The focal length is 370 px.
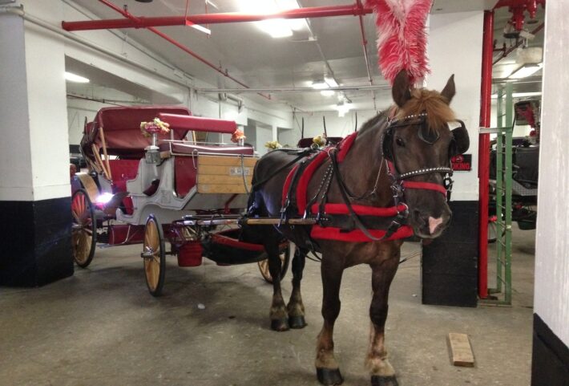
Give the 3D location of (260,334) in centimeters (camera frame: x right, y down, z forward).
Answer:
(-21, 118, 313)

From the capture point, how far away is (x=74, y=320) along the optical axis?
137 inches

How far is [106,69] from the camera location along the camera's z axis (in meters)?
6.38

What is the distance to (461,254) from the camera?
3676mm

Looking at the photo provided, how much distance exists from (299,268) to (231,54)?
6495mm

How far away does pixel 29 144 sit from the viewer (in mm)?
4293

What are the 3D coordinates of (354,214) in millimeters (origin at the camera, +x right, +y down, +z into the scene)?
(397, 122, 2109)

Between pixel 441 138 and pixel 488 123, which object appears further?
pixel 488 123

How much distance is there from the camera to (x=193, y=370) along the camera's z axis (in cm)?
257

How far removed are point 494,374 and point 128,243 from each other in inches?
163

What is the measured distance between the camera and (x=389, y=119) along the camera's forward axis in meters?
1.94

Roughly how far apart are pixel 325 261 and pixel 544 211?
1.54 meters

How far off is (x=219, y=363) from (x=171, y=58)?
760 cm

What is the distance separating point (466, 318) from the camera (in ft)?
11.2

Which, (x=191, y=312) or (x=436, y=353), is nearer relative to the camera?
(x=436, y=353)

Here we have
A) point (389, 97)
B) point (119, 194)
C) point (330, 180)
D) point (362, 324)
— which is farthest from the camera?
point (389, 97)

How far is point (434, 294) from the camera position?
375 centimetres

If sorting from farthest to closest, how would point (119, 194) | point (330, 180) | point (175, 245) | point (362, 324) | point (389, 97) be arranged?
point (389, 97), point (119, 194), point (175, 245), point (362, 324), point (330, 180)

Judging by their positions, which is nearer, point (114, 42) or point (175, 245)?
point (175, 245)

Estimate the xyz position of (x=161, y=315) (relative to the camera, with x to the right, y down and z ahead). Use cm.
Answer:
(-118, 118, 358)

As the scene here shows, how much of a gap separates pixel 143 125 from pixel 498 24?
18.8 ft

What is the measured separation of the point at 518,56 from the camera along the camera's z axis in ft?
14.8

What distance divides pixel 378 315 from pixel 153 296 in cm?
266
